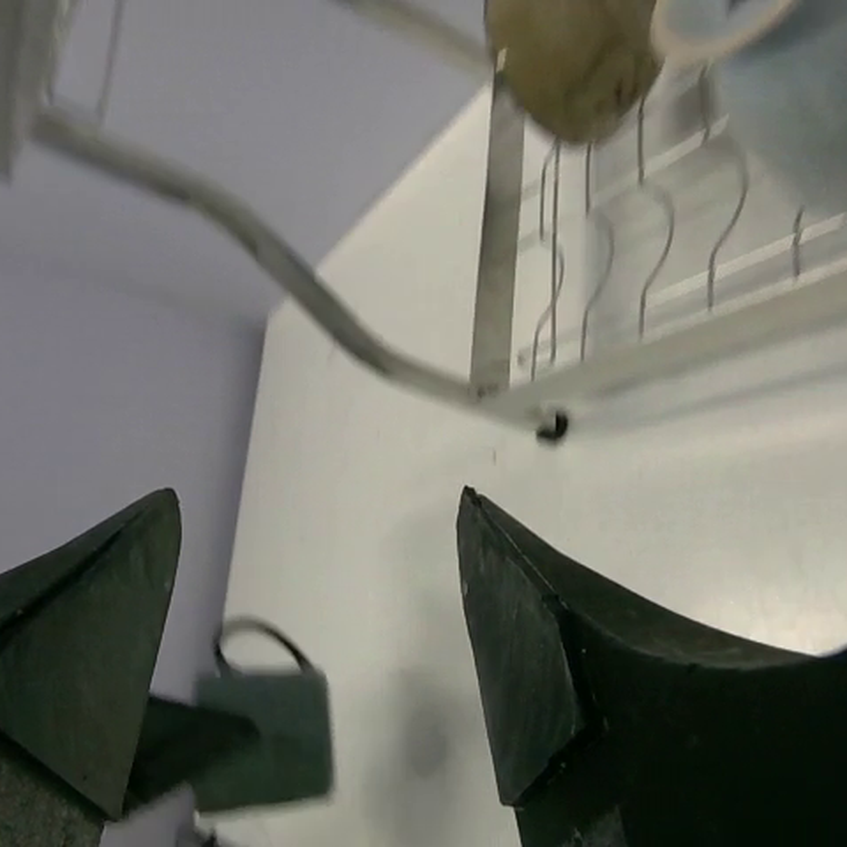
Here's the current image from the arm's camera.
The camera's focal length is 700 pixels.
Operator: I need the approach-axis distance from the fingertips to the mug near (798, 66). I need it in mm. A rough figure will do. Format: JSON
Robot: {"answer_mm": 148}
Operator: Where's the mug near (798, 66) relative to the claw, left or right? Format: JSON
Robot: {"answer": "right"}
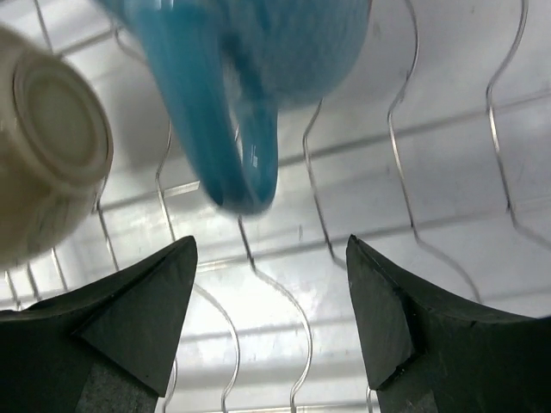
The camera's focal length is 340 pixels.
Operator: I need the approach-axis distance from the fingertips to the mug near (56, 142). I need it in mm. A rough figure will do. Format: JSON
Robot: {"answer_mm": 17}
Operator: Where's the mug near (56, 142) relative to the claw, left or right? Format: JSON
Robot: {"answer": "left"}
